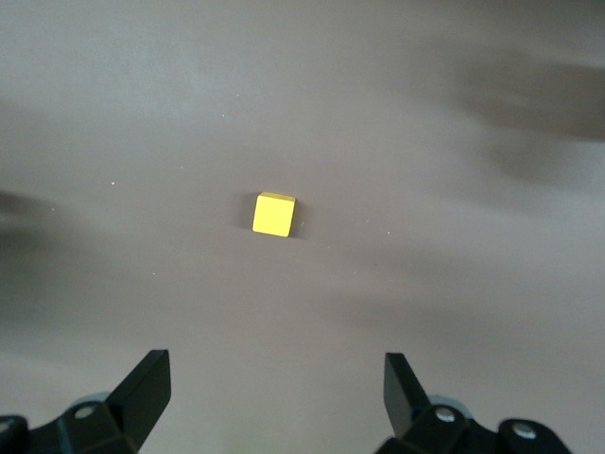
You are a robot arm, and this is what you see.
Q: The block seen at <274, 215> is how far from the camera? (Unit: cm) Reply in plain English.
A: About 49.3cm from the camera.
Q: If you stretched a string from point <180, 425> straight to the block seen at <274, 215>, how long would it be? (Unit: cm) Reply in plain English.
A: approx 40.9cm
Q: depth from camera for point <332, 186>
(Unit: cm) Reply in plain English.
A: 53.2cm, roughly.
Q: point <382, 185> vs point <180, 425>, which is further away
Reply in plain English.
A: It's point <180, 425>.
